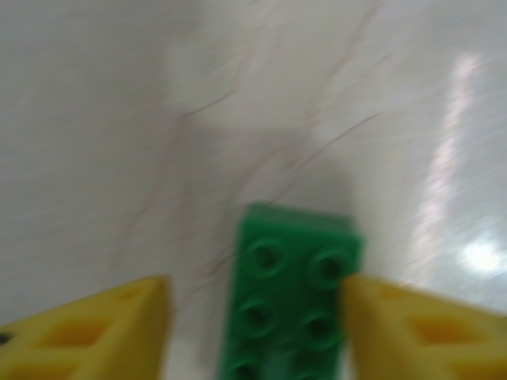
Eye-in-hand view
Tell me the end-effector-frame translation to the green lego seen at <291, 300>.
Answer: 0.9 cm right, 0.3 cm down, 0.1 cm forward
